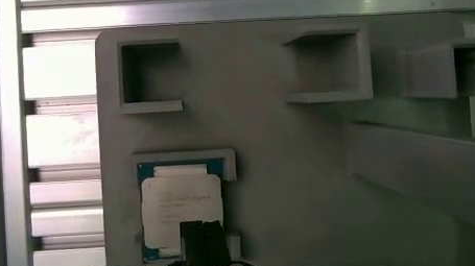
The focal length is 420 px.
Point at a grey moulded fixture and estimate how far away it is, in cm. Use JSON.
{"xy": [330, 56], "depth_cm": 23.8}
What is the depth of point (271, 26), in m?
0.241
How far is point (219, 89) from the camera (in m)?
0.239
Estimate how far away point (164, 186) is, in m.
0.222
